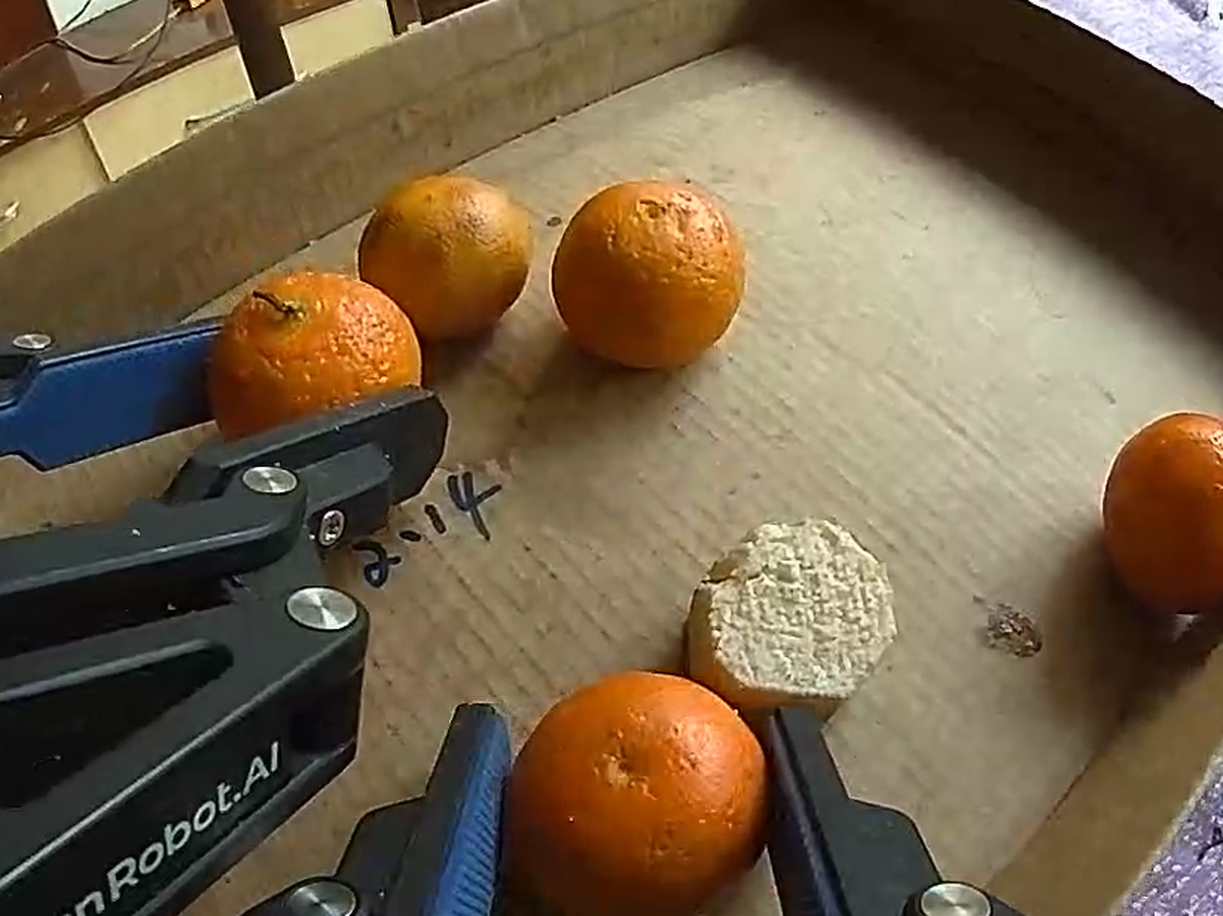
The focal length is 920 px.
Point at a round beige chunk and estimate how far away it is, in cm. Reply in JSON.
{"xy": [792, 619], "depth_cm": 12.7}
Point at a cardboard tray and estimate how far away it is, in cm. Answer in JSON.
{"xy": [1015, 249], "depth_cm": 19.9}
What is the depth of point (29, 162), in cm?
124.3
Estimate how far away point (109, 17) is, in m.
1.47
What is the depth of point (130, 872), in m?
0.06
